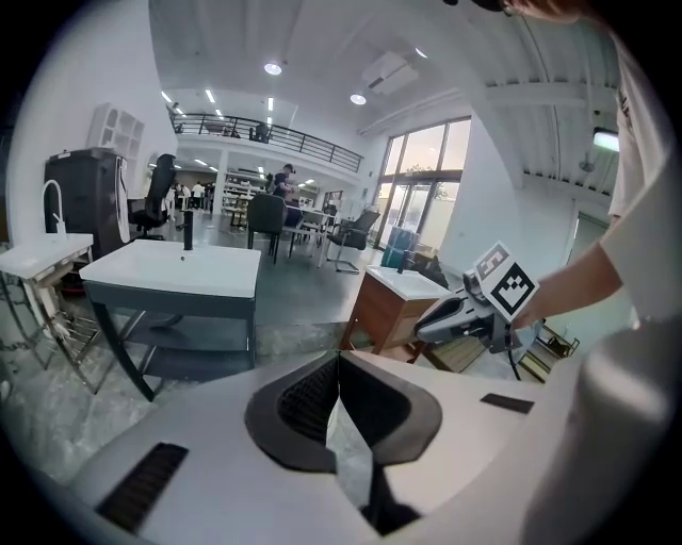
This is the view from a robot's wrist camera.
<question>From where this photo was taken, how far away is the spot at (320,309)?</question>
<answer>1.3m</answer>
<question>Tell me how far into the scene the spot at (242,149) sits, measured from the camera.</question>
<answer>4.1m</answer>
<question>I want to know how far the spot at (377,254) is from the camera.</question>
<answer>4.5m</answer>
